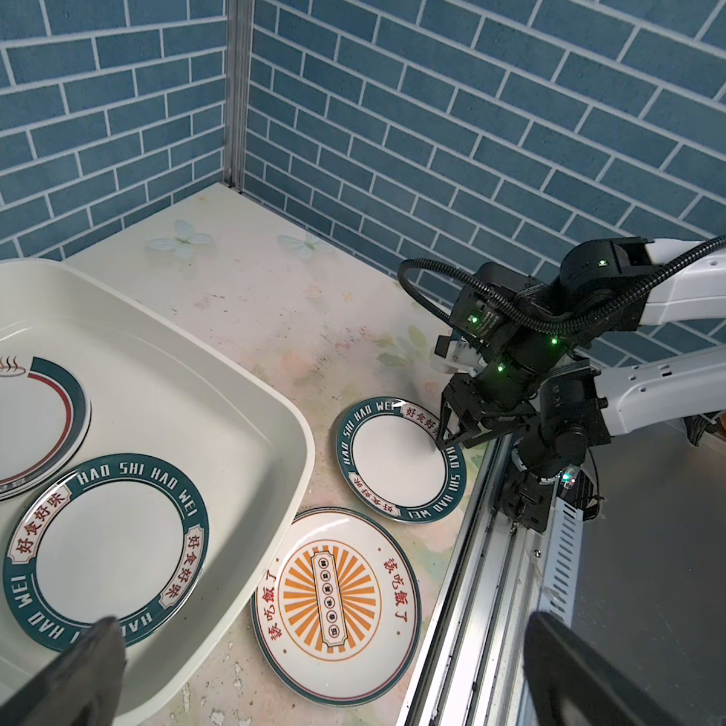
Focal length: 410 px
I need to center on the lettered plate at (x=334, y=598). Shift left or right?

To line up with the lettered plate at (x=334, y=598), the gripper must shift right.

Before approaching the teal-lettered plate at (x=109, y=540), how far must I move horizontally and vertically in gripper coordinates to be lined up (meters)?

To center the teal-lettered plate at (x=109, y=540) on the tool axis, the gripper moves 0.209 m left and 0.217 m down.

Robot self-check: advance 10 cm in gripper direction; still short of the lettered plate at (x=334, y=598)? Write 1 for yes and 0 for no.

1

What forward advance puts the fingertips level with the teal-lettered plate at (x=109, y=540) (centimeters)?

The axial distance from the jaws to the teal-lettered plate at (x=109, y=540) is 24.3 cm.

